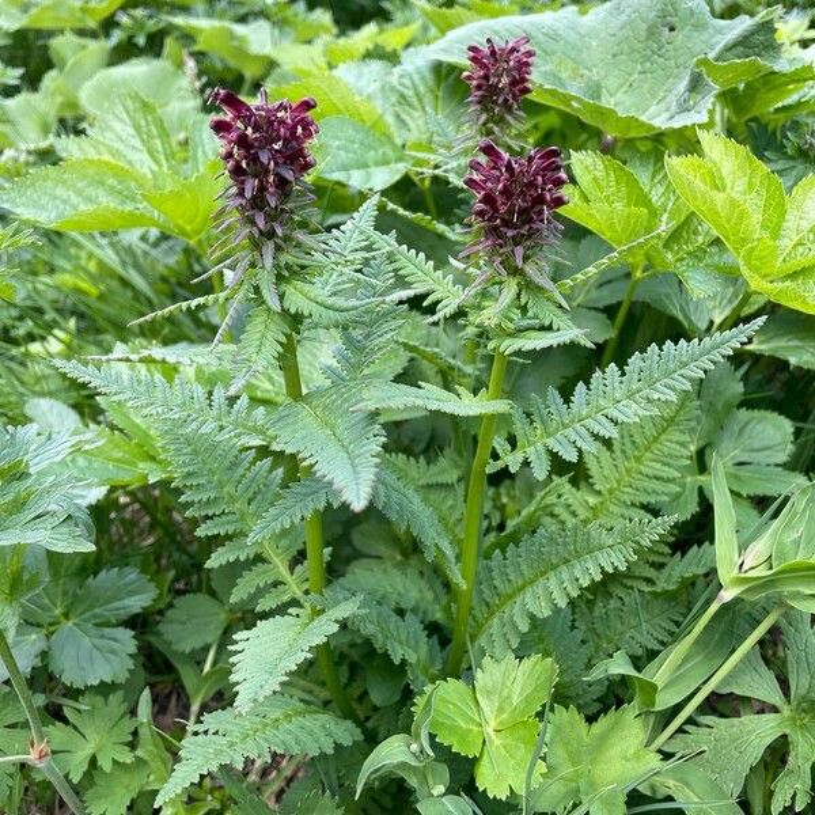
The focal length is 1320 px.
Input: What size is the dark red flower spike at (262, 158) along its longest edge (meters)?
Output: Probably 0.058 m.
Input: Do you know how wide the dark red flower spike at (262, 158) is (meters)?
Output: I'd put it at 0.032 m.
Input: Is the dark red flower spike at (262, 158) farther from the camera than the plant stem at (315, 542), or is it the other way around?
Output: The plant stem, it's more distant.
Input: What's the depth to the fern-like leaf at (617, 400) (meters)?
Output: Somewhere near 0.500 m.
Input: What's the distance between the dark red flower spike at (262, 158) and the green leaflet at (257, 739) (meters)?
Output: 0.216 m
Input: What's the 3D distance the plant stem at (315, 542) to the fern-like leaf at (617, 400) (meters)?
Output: It's about 0.133 m.
